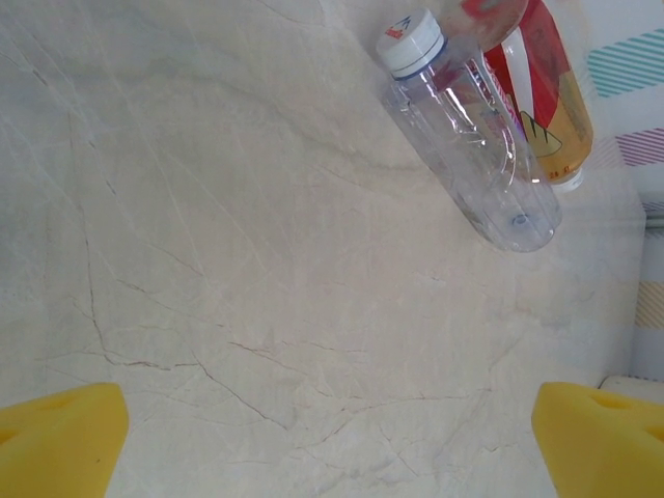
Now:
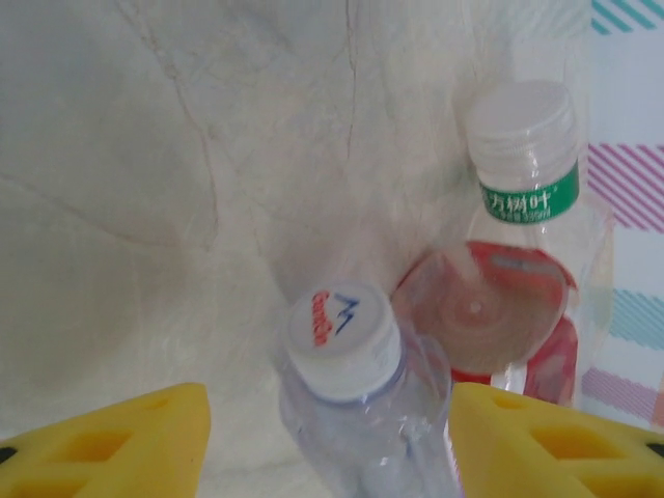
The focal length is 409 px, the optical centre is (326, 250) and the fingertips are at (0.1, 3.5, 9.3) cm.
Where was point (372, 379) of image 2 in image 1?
[431, 45]
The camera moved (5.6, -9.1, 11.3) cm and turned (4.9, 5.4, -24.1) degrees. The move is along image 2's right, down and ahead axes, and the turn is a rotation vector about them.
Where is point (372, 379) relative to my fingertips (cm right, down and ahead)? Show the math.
In image 1: (431, 45)
Lens distortion: small
Without the rotation = (431, 45) rotated by (-4.9, -5.4, 24.1) degrees = (452, 140)
Parallax in y = 140 - 379 = -239 px
Pixels from centre = 140 - 250 = -110 px
Depth = (focal length * move down - pixels from centre * move ahead) / parallax = (409 * (-9.1) - (-110) * 11.3) / (-239) = (-3721.9 - (-1243)) / (-239) = -2478.9 / (-239) = 10.4 cm
Right of the camera = (x - centre x) * depth / focal length = (372 - 326) * 10.4 / 409 = 1.2 cm
Down from the camera = (y - centre y) * depth / focal length = (379 - 250) * 10.4 / 409 = 3.3 cm
From the fingertips = (right, down, depth) - fingertips = (1.2, 3.3, 10.4) - (0.1, 3.5, 9.3) = (1.1, -0.2, 1.1) cm
Between the fingers? maybe
